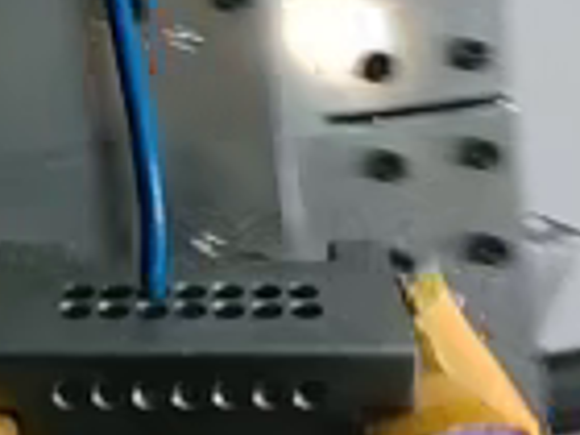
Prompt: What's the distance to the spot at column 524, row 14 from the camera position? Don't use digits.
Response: Forty-two centimetres.

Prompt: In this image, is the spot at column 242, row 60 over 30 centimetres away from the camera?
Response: Yes.

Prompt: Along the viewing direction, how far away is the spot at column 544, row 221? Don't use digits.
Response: Forty-four centimetres.

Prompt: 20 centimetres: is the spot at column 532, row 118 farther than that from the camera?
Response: Yes.

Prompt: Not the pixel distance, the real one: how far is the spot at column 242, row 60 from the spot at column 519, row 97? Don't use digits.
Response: Twelve centimetres.

